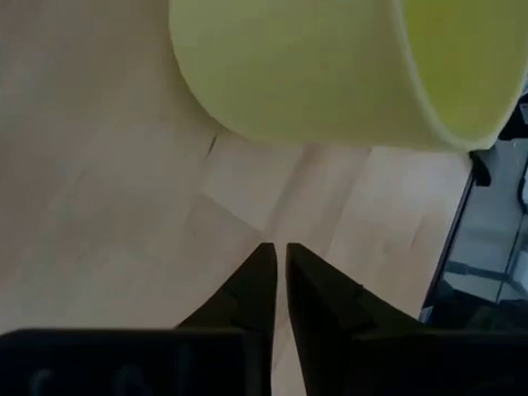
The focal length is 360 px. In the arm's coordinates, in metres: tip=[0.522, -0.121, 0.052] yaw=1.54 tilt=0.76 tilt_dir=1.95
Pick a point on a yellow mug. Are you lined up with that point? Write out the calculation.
Yellow mug: pixel (358, 72)
Spot straight below the gripper: (195, 241)
Error right in the image ≈ -0.010 m, ignoring height (the point only appears right of the landing spot because of the viewpoint)
Error up in the image ≈ 0.049 m
Image right, in the arm's axes = (cos(yaw), sin(yaw)) = (cos(1.54), sin(1.54)) = (0.031, 1.000)
Image up, in the arm's axes = (-sin(yaw), cos(yaw)) = (-1.000, 0.031)
Move = error right × image right + error up × image up = -0.010 × (0.031, 1.000) + 0.049 × (-1.000, 0.031) = (-0.049, -0.008) m
Target = tip + move = (0.522, -0.121) + (-0.049, -0.008) = (0.473, -0.129) m
Distance to move = √((-0.049)² + (-0.008)²) = 0.050 m
Lined up (within 0.02 m)? 0.050 ≥ 0.02, so no
